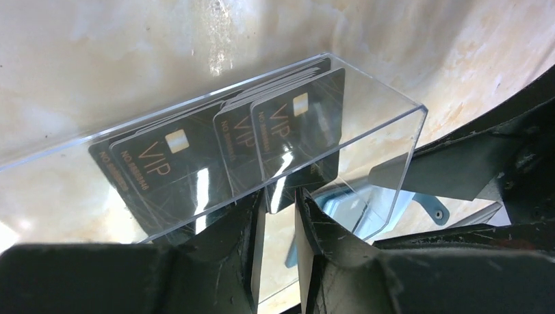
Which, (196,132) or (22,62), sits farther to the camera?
(196,132)

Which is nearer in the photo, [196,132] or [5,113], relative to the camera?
[5,113]

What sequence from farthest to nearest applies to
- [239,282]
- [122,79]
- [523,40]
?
[523,40] > [122,79] > [239,282]

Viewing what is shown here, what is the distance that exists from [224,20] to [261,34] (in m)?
0.019

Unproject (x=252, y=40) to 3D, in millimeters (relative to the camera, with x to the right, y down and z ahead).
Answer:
(-11, -53, 133)

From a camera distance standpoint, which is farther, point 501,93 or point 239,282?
point 501,93

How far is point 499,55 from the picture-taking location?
25.4 centimetres

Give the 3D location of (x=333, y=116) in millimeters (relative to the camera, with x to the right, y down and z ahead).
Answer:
(30, -22, 159)

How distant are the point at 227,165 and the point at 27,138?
3.11 inches

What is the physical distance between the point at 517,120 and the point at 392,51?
7.9 centimetres

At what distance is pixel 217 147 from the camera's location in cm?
14.4

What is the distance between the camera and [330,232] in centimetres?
8.7

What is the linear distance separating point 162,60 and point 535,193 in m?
0.190

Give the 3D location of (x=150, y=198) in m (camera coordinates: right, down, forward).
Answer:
(-0.063, 0.020, 0.145)

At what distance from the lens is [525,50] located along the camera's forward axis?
0.273m

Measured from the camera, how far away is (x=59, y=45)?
99mm

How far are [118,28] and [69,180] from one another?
0.232ft

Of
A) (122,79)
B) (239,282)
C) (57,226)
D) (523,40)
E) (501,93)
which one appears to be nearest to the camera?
(239,282)

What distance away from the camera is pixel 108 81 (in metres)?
0.113

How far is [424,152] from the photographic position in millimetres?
158

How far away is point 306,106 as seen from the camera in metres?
0.155

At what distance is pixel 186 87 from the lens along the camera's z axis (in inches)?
5.12

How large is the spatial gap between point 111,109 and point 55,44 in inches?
1.17
